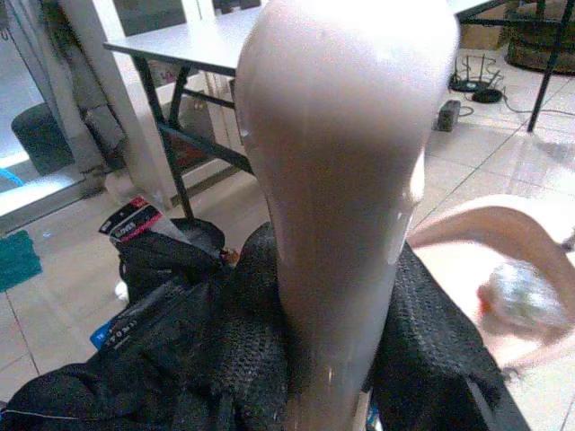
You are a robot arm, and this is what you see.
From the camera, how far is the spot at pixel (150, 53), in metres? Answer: 0.755 metres
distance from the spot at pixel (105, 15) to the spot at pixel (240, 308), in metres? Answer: 1.366 metres
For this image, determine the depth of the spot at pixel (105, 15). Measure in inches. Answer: 44.4 inches
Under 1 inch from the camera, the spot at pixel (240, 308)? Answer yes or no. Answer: no
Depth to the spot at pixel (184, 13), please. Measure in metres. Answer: 1.307 metres
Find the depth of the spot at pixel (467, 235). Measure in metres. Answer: 0.612 metres
